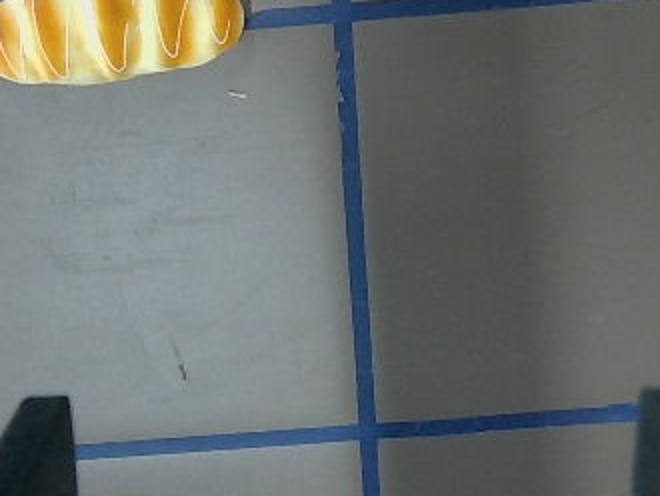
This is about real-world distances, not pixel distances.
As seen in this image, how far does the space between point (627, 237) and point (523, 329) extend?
75 mm

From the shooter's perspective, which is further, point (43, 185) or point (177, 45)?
point (43, 185)

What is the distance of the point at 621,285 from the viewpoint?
0.522 meters

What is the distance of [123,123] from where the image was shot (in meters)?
0.485

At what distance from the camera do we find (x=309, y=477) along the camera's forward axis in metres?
0.551

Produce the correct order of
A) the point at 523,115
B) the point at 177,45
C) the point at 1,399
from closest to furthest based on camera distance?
the point at 177,45
the point at 523,115
the point at 1,399

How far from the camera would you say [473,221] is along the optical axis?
508 millimetres

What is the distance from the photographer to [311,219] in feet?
1.655

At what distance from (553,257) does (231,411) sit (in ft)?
0.652

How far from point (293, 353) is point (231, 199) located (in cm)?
9.5

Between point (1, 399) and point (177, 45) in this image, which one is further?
point (1, 399)

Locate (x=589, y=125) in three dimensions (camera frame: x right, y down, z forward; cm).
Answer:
(13.6, -6.5, 49.4)

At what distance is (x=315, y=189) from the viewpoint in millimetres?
499

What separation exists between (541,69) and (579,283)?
0.394ft

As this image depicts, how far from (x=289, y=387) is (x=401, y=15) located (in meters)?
0.214

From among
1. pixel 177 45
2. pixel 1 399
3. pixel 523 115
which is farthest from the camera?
pixel 1 399

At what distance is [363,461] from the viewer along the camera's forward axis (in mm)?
549

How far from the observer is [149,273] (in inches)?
20.10

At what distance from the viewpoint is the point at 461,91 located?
1.595ft

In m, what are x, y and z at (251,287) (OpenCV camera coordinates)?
(-0.043, 0.021, 0.515)

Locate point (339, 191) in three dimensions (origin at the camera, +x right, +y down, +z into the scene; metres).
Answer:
(0.005, -0.031, 0.500)

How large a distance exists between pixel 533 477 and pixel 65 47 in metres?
0.353

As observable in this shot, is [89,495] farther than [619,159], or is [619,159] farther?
[89,495]
